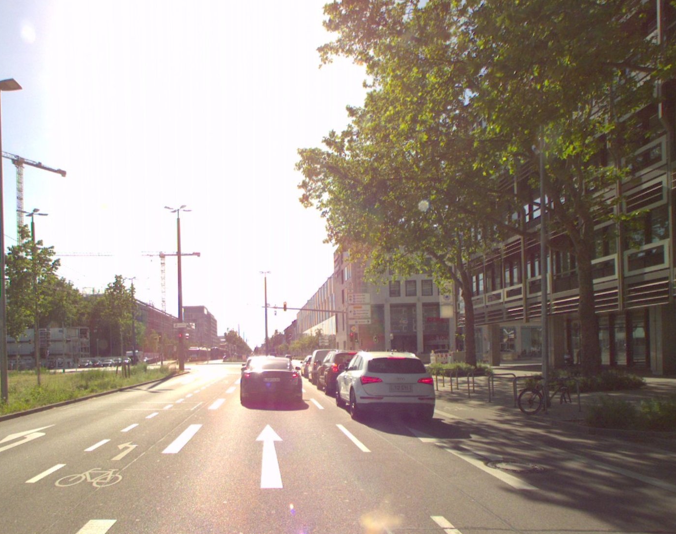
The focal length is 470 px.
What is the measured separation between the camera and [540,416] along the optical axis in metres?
12.1

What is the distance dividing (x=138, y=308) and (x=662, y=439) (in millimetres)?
23395

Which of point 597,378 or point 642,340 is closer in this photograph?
point 597,378

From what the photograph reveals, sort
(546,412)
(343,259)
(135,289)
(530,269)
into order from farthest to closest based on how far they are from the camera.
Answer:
1. (530,269)
2. (343,259)
3. (135,289)
4. (546,412)

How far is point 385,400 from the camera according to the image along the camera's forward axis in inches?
416

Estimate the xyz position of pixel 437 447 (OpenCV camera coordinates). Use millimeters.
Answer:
(1585, 2922, 7752)

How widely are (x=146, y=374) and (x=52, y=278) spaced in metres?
12.3

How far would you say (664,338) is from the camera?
22.8 meters

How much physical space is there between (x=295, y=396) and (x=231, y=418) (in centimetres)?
429

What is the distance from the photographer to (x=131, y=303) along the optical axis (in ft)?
82.3

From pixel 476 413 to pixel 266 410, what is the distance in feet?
18.2

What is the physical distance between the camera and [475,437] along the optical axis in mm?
8931

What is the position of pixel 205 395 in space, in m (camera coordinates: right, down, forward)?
(-4.97, 4.63, 16.60)

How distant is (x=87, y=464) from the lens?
18.4ft

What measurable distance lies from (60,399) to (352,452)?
34.8ft

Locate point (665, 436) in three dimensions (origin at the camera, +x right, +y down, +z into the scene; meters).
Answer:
(5.98, 3.17, 9.52)

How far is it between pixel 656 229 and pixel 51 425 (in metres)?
25.1

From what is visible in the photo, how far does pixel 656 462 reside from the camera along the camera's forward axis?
283 inches

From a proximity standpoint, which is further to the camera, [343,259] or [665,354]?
[343,259]

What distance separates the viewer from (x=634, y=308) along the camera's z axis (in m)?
27.5

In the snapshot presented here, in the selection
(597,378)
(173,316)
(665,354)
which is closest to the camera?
(597,378)

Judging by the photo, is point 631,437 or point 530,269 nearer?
point 631,437

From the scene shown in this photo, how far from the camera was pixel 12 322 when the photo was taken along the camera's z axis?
33.0m
